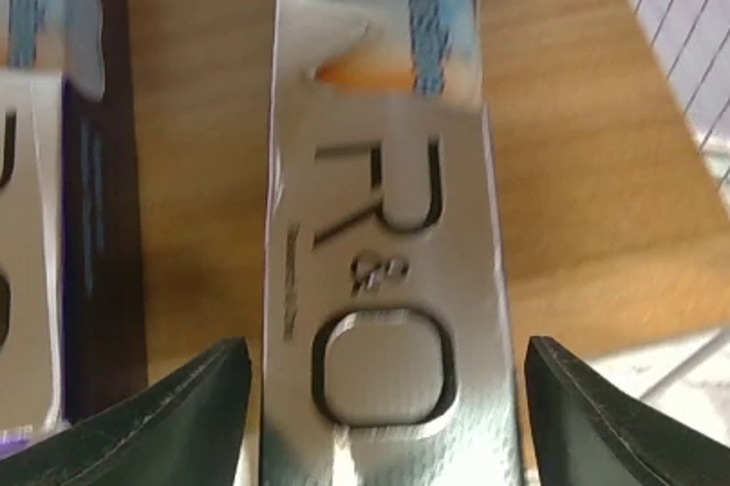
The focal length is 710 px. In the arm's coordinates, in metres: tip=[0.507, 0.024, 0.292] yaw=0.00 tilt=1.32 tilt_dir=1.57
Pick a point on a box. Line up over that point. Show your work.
Box: at (391, 429)
Where the gripper would land: (384, 354)
Error right in the image ≈ 0.002 m
Error up in the image ≈ -0.020 m
Image right, in the arm's axes = (cos(yaw), sin(yaw)) = (cos(0.00), sin(0.00)) = (1.000, 0.000)
Image up, in the arm's axes = (-sin(yaw), cos(yaw)) = (0.000, 1.000)
Move = error right * image right + error up * image up = 0.002 * (1.000, 0.000) + (-0.020) * (0.000, 1.000) = (0.002, -0.020) m
Goal = tip + move = (0.507, 0.024) + (0.002, -0.020) = (0.509, 0.004) m
Length of the move = sqrt(0.002^2 + (-0.020)^2) = 0.02010 m
Lined up before the move (within 0.02 m)? 0.02010 >= 0.02, so no
